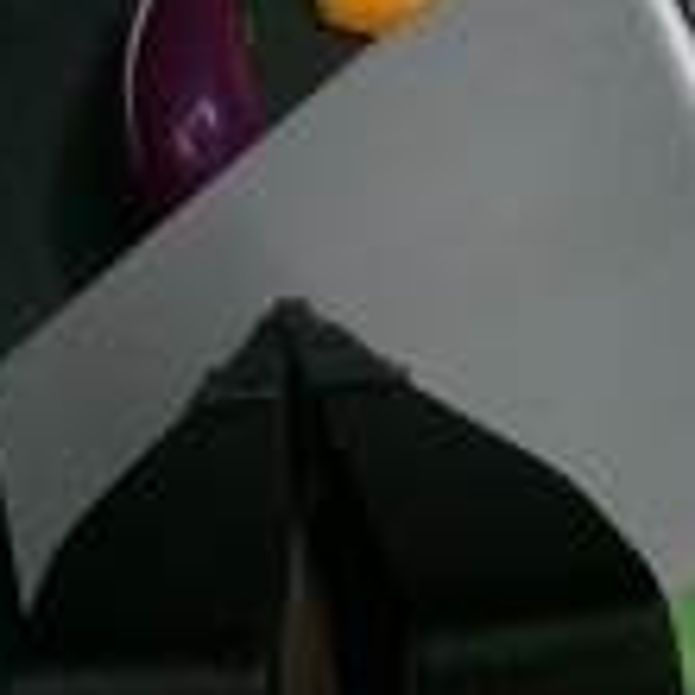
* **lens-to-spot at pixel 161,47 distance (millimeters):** 225
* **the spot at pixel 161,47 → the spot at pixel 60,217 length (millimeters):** 40
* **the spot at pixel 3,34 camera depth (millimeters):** 244
